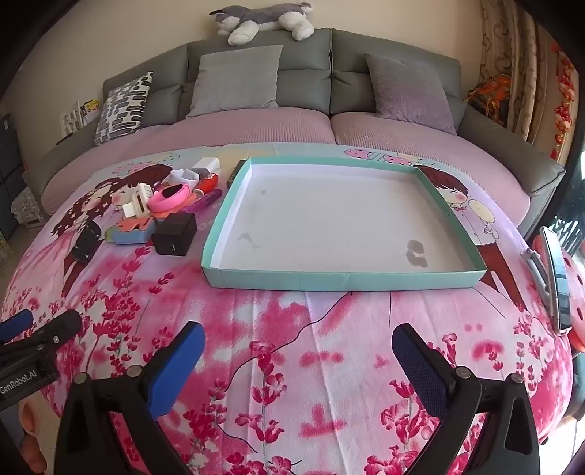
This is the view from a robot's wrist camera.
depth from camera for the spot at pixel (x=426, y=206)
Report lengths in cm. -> 29.9 cm
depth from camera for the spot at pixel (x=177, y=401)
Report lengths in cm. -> 12.4 cm
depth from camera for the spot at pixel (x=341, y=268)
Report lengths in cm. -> 22.0 cm
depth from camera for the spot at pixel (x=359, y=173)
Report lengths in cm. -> 34.6 cm
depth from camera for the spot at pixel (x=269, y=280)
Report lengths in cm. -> 19.0 cm
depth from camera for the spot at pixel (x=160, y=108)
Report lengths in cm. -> 85.1 cm
